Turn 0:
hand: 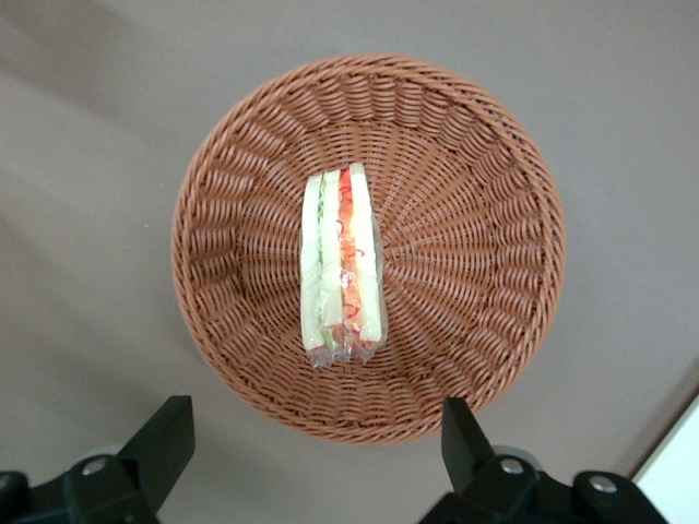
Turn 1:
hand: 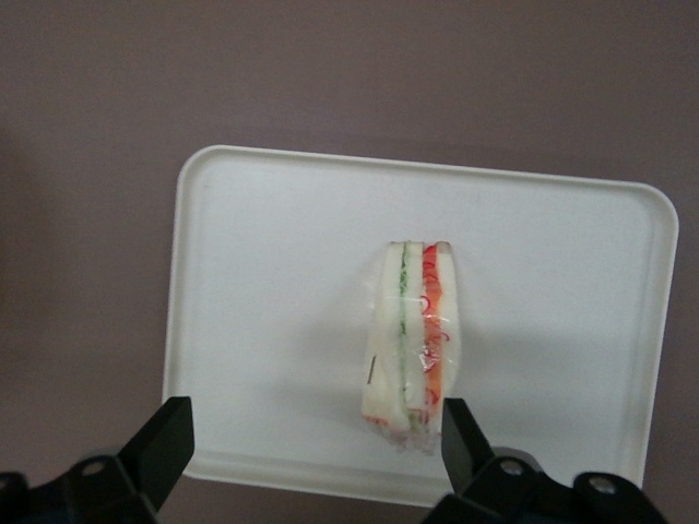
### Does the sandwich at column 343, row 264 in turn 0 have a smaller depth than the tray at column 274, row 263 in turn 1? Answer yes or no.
Yes.

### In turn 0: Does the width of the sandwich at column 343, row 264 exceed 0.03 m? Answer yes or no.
Yes.

